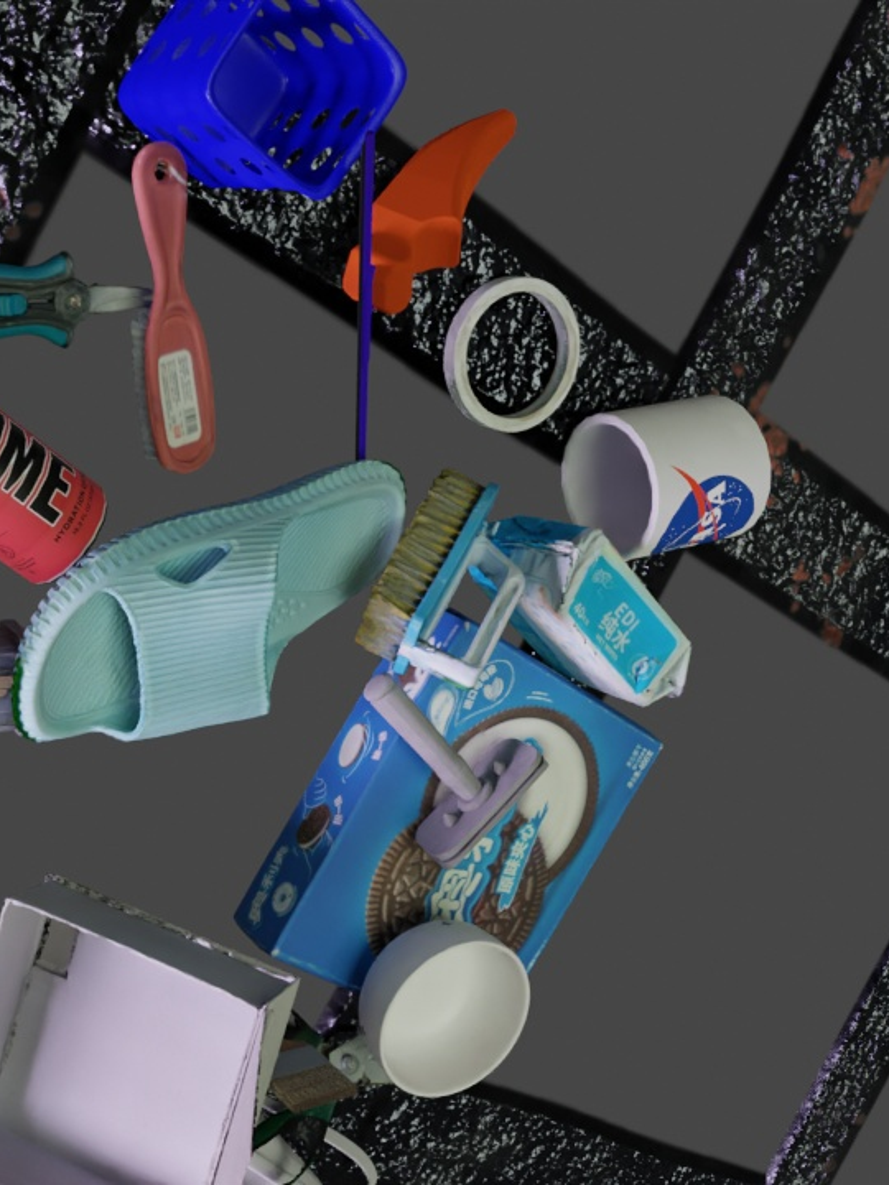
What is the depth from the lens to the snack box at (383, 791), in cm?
96.1
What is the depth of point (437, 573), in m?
0.850
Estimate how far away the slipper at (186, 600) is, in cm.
81.3
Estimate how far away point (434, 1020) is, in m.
0.891
